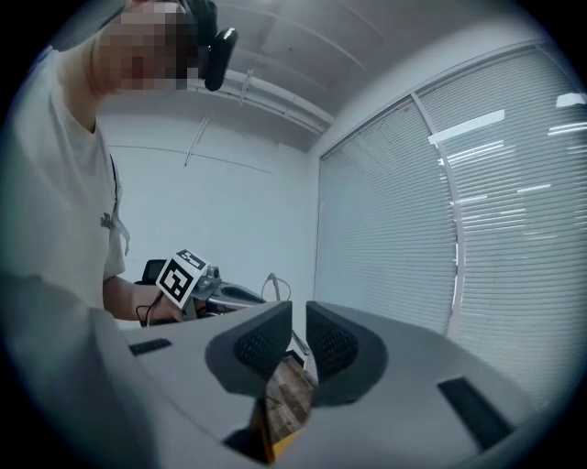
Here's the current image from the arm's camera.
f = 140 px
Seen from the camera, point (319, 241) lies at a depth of 1291mm.
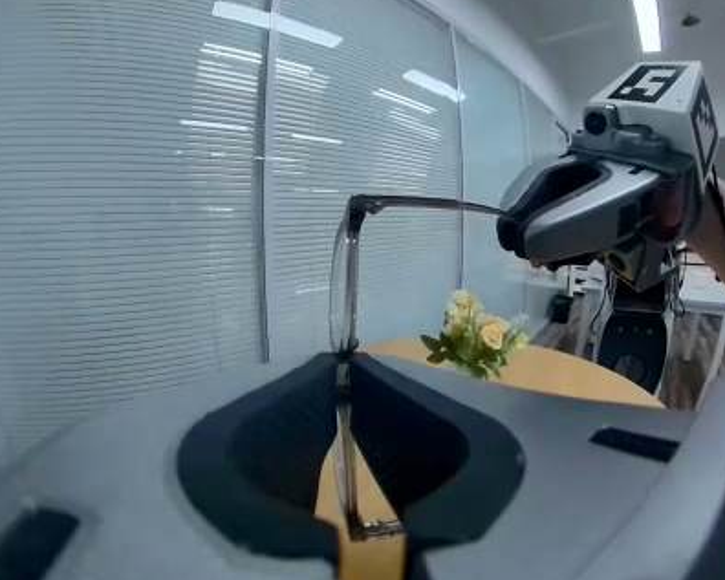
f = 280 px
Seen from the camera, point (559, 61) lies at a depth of 2136mm.
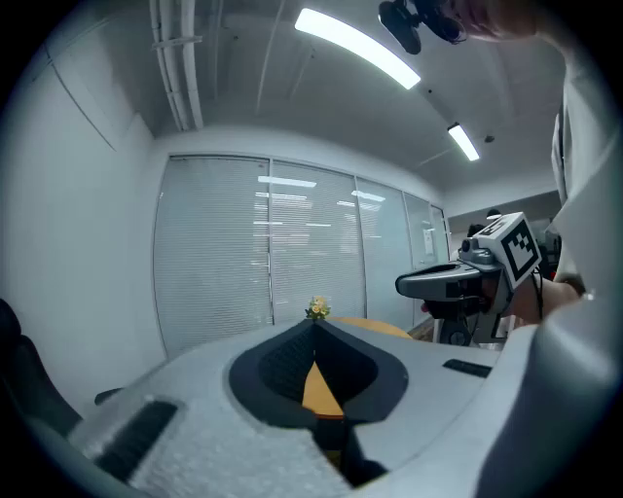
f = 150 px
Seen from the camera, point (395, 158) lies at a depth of 2194mm.
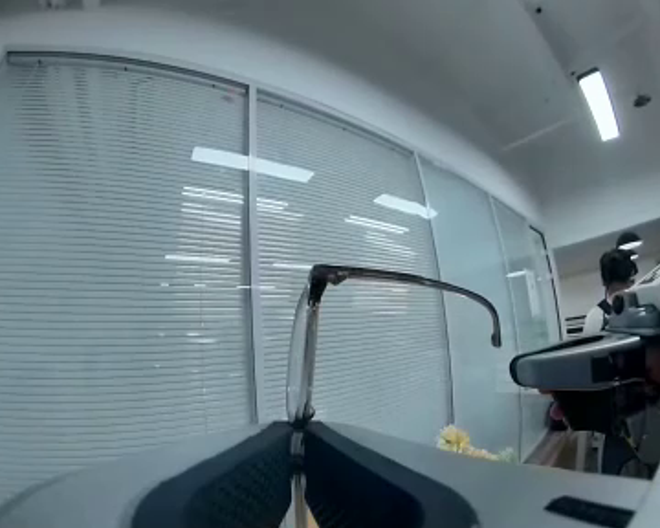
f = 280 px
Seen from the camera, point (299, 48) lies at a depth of 1369mm.
